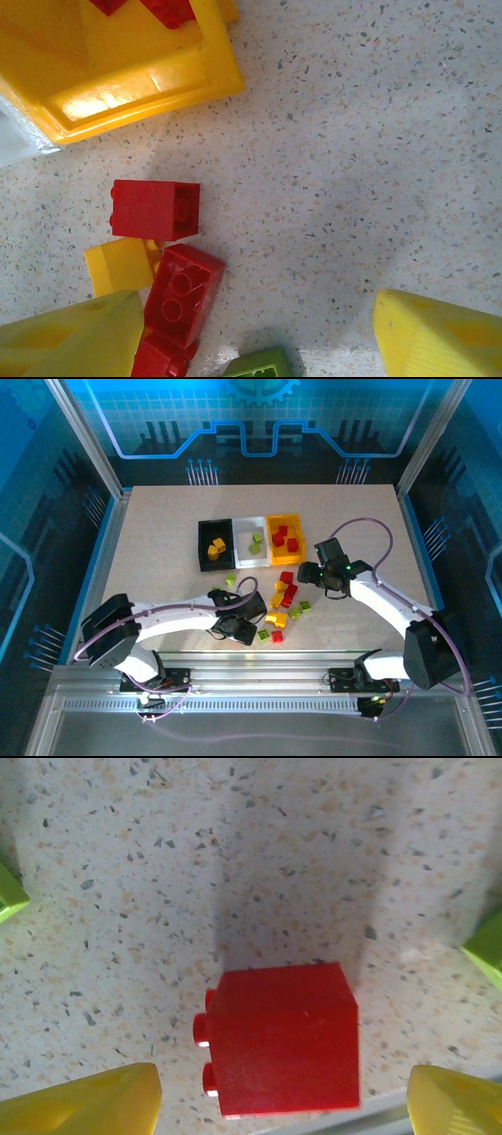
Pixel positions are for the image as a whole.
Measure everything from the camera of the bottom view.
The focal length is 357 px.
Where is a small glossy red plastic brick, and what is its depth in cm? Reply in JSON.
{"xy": [283, 1039], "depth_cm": 9.0}
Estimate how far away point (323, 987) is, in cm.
9.9
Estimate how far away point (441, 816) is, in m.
0.102
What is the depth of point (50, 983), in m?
0.119
